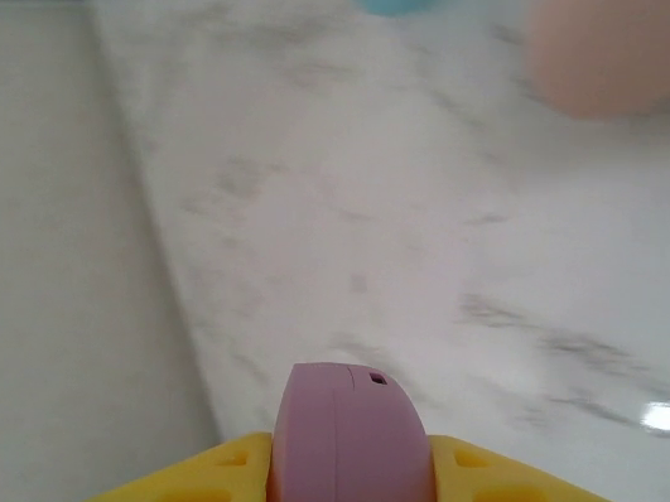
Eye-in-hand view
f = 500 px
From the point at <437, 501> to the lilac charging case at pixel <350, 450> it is 1.4 centimetres.
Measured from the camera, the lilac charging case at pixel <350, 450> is 7.3 centimetres away.
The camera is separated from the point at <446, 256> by 21.0 centimetres.
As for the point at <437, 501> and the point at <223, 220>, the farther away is the point at <223, 220>.
